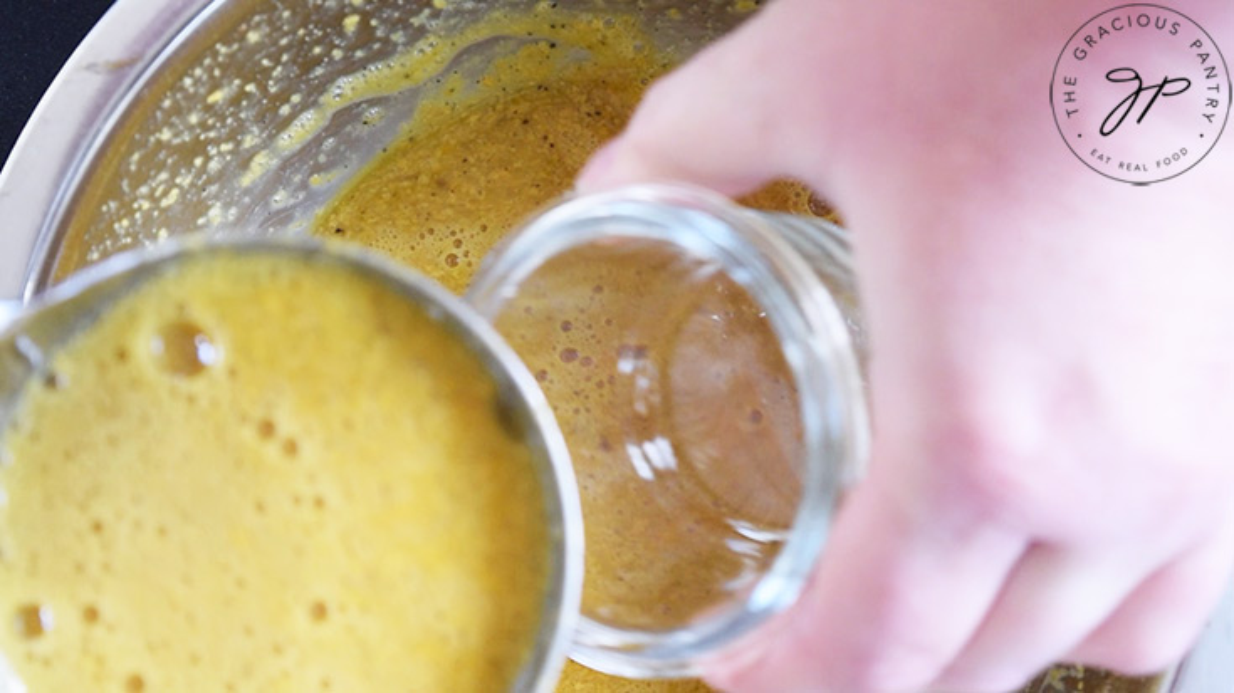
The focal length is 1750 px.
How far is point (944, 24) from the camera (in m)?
0.241
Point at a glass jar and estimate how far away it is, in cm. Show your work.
Pixel: (689, 406)
Endpoints: (662, 185), (719, 655)
Size in pixels = √((719 − 662)² + (655 − 185)²) = 473 px
Physical size ≈ 7.2 cm
Distance from the camera = focal length × physical size / size in pixels = 1750 × 7.2 / 473 = 26.6 cm
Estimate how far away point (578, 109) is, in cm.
30.6
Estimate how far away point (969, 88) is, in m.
0.238
